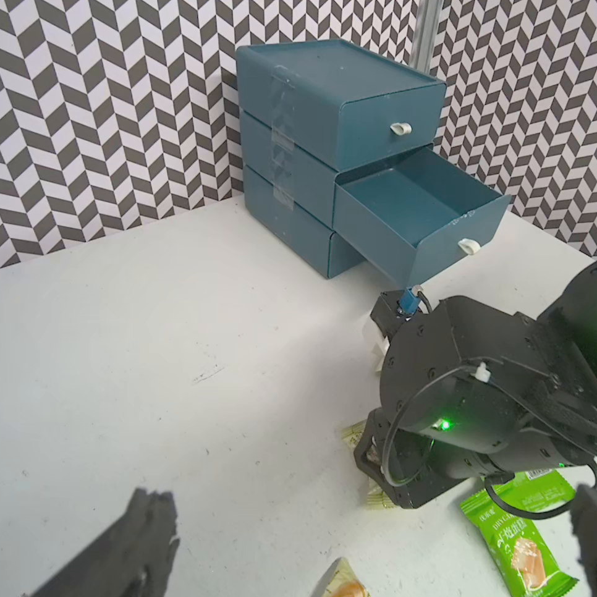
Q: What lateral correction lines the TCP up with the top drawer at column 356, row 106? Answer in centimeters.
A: 1.3 cm right
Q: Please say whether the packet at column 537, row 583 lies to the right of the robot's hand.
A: yes
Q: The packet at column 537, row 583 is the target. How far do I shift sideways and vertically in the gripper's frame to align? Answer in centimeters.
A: 14.6 cm right / 26.4 cm down
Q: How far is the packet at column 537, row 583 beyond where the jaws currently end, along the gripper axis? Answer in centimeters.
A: 11.8 cm
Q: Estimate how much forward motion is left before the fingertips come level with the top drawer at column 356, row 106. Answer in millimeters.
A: 417 mm
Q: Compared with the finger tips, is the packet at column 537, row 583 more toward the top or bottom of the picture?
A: bottom
